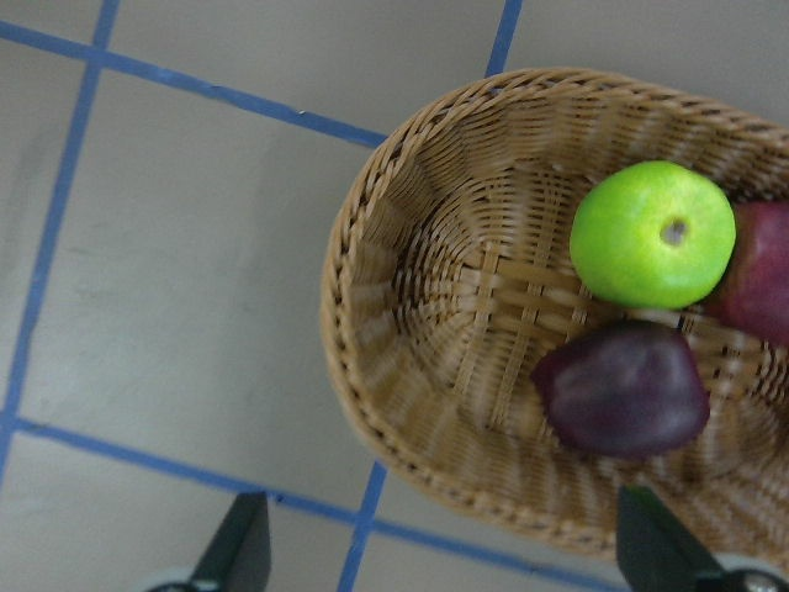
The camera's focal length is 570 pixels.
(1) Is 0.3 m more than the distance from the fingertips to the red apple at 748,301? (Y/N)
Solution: Y
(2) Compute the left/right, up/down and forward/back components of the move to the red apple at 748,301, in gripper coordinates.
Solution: Using the gripper's own axes, the move from the fingertips to the red apple at 748,301 is 17 cm to the right, 4 cm up and 13 cm forward.
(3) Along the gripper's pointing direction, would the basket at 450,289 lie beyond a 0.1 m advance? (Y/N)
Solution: Y
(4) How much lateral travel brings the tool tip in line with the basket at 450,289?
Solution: For the basket at 450,289: 2 cm to the right.
